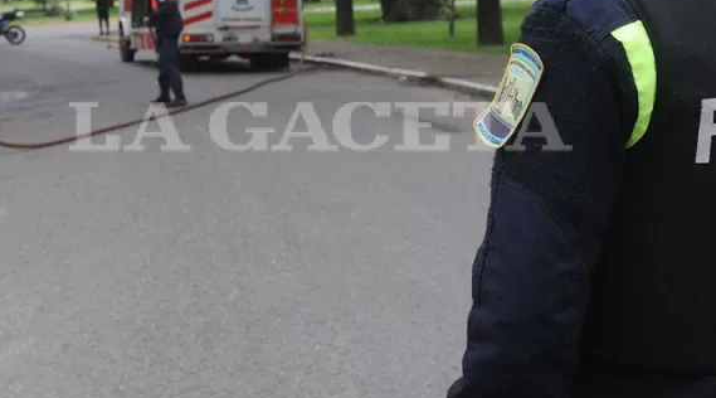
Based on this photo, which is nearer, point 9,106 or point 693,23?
point 693,23

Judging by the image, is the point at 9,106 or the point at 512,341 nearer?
the point at 512,341

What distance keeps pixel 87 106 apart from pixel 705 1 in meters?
16.8

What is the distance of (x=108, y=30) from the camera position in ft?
147

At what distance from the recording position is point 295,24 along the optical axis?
23688 millimetres

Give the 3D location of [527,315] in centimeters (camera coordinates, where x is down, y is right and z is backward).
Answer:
(17, 25, -176)

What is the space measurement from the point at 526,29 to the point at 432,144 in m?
10.7

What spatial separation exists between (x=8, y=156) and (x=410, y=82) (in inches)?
346

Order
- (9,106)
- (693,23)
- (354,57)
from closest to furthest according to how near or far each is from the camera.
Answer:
(693,23) → (9,106) → (354,57)

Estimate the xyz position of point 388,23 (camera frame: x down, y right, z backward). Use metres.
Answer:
(-6.44, 1.10, -42.46)

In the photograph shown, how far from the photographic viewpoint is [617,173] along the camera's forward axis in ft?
5.77

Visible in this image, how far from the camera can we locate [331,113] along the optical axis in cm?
1556

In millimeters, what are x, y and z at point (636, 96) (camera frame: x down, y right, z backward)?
(-152, 411, -1732)

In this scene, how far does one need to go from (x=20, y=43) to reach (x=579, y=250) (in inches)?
1610

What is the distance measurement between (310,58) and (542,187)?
24.3 m

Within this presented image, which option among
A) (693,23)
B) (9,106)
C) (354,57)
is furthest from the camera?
(354,57)

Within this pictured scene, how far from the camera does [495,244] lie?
5.91ft

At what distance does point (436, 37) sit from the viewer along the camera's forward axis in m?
30.5

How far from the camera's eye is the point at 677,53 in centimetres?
173

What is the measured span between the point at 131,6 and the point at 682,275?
26.1 meters

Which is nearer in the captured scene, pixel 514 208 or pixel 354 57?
pixel 514 208

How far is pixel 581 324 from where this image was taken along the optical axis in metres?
1.81

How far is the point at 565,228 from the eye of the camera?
5.72 ft
